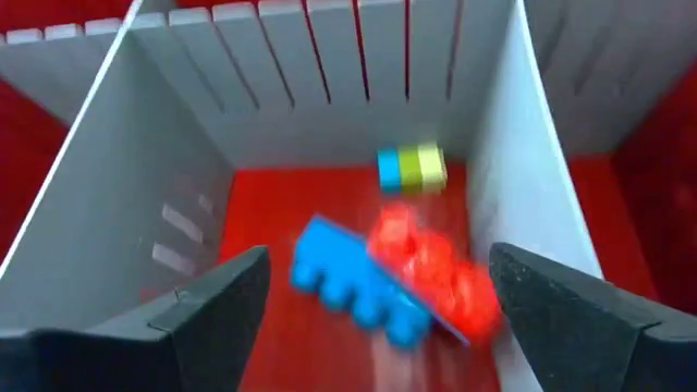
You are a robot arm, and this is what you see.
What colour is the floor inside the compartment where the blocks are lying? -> The floor inside the compartment is red.
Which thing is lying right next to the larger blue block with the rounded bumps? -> A red block with rounded bumps is right next to the larger blue block.
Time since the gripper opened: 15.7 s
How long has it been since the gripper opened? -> 15.7 seconds
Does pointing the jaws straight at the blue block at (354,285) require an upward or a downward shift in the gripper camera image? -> down
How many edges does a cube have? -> A cube has 12 edges.
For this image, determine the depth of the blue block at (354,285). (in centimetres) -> 26.8 cm
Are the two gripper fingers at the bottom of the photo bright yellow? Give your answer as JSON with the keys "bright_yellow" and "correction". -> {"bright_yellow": false, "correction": "The gripper fingers are black or dark grey."}
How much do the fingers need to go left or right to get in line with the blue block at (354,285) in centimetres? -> left: 0.8 cm
